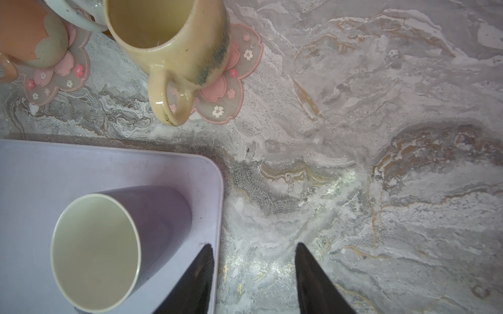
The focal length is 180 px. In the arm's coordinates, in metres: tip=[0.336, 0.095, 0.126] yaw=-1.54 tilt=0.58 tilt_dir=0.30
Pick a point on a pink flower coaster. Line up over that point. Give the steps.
Pink flower coaster: at (226, 103)
Spot straight below the gripper: (267, 207)
Gap right in the picture ~ -0.049 m
Gap up in the picture ~ 0.118 m
Picture right, in the arm's axes = (cos(yaw), sin(yaw)) = (cos(-1.54), sin(-1.54)) = (0.031, -1.000)
Picture up, in the arm's axes = (-sin(yaw), cos(yaw)) = (1.000, 0.031)
Move = gap right * picture right + gap up * picture up = -0.049 * (0.031, -1.000) + 0.118 * (1.000, 0.031) = (0.116, 0.053) m
New position = tip + move = (0.336, 0.095) + (0.116, 0.053) = (0.452, 0.148) m
Distance to move = sqrt(0.116**2 + 0.053**2) = 0.128 m
Lined up before moving (within 0.02 m)? 0.128 >= 0.02, so no
